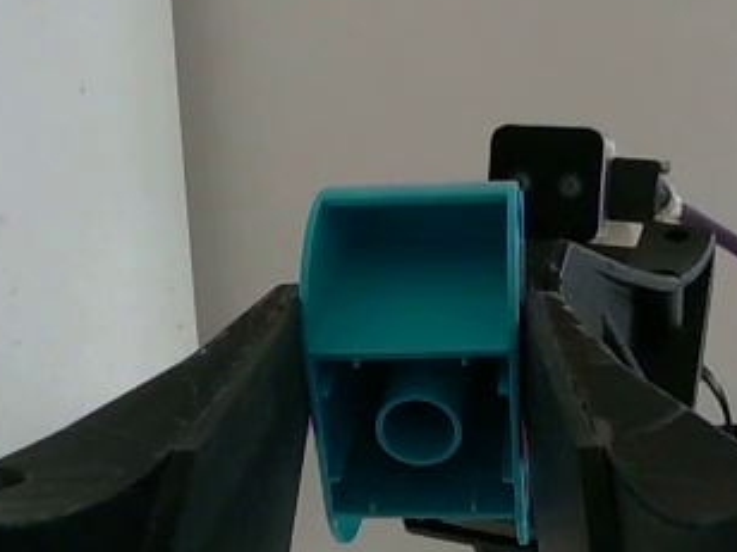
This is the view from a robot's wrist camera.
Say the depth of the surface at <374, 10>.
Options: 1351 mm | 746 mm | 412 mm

746 mm

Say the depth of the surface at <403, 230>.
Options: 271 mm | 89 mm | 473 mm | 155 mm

155 mm

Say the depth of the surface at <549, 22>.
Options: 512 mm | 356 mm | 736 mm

736 mm

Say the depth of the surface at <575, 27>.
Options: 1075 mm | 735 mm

735 mm

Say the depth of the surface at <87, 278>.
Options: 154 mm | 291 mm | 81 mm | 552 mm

552 mm

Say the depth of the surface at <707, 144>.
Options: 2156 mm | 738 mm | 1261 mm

738 mm

